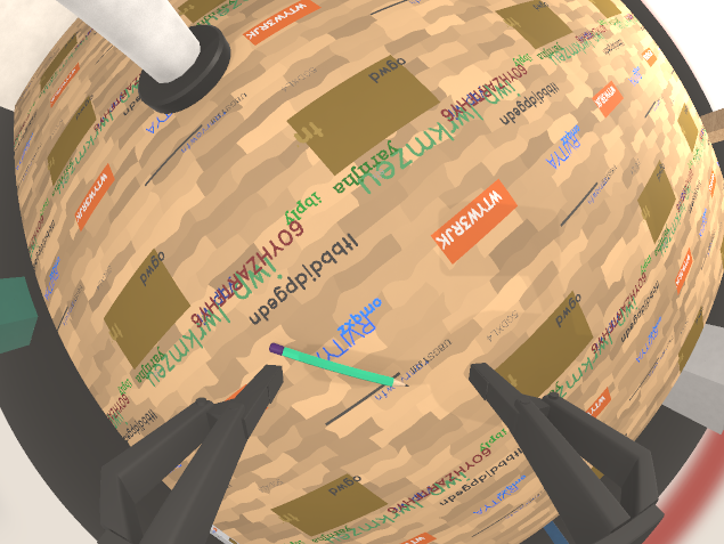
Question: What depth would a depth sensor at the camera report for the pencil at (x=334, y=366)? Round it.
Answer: The pencil at (x=334, y=366) has a depth from the camera of 7 inches.

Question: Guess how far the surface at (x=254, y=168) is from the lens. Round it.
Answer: Seen from the camera, the surface at (x=254, y=168) lies at a depth of 7 inches.

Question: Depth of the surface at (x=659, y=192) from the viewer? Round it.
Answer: The distance between the lens and the surface at (x=659, y=192) is 7 inches.

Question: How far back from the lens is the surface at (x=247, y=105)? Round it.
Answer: In this image, the depth of the surface at (x=247, y=105) is roughly 7 inches.

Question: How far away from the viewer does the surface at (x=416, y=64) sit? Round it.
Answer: Along the camera's viewing axis, the surface at (x=416, y=64) is 7 inches out.

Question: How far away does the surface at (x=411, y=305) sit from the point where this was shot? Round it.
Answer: The surface at (x=411, y=305) lies at roughly 7 inches from the camera.

